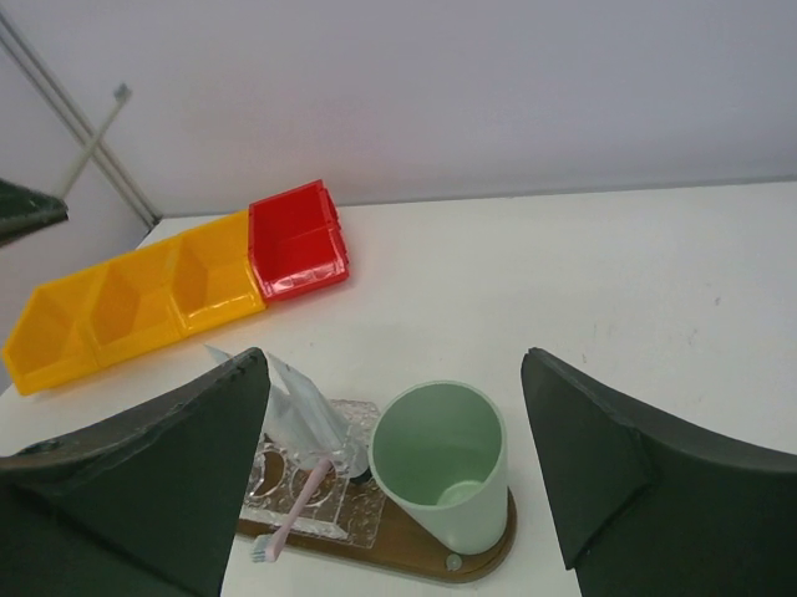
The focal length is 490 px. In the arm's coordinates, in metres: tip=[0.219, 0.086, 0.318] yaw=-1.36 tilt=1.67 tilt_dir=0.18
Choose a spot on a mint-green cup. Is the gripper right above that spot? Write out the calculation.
Mint-green cup: pixel (443, 455)
Where the gripper would land: below the image
Error right in the image: about -0.027 m
Error up in the image: about 0.090 m
Image right, in the arm's axes = (cos(yaw), sin(yaw)) = (cos(-1.36), sin(-1.36)) = (0.209, -0.978)
Image up, in the arm's axes = (-sin(yaw), cos(yaw)) = (0.978, 0.209)
Move = error right * image right + error up * image up = -0.027 * (0.209, -0.978) + 0.090 * (0.978, 0.209) = (0.082, 0.045) m
Target = tip + move = (0.219, 0.086) + (0.082, 0.045) = (0.301, 0.131) m
Length of the move = sqrt(0.082^2 + 0.045^2) = 0.094 m
Lined up (within 0.02 m)? 0.094 >= 0.02, so no
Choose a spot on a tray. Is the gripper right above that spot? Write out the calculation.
Tray: pixel (411, 556)
Where the gripper would land: below the image
Error right in the image: about -0.067 m
Error up in the image: about 0.035 m
Image right, in the arm's axes = (cos(yaw), sin(yaw)) = (cos(-1.36), sin(-1.36)) = (0.209, -0.978)
Image up, in the arm's axes = (-sin(yaw), cos(yaw)) = (0.978, 0.209)
Move = error right * image right + error up * image up = -0.067 * (0.209, -0.978) + 0.035 * (0.978, 0.209) = (0.020, 0.073) m
Target = tip + move = (0.219, 0.086) + (0.020, 0.073) = (0.239, 0.159) m
Length of the move = sqrt(0.020^2 + 0.073^2) = 0.076 m
Lined up (within 0.02 m)? 0.076 >= 0.02, so no
